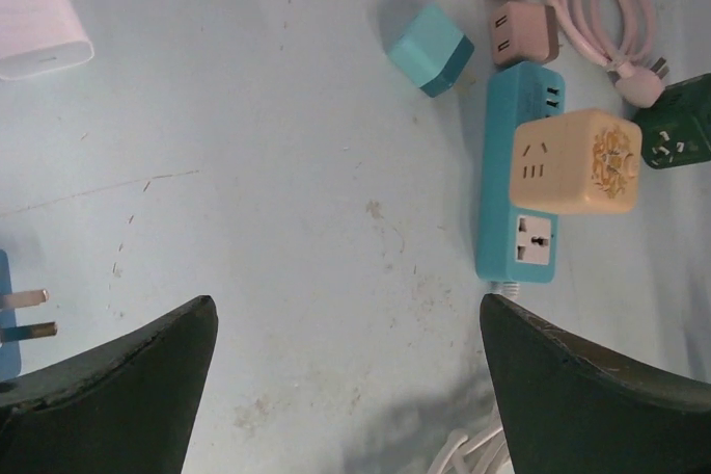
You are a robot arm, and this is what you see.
**Question:** If the image centre were the origin and the x-axis pointed left, would the beige cube plug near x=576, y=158's x value be positive or negative?
**Answer:** Negative

**Question:** Going by the picture, should the teal power strip be shifted right or left to make it more off-centre?
**Answer:** Right

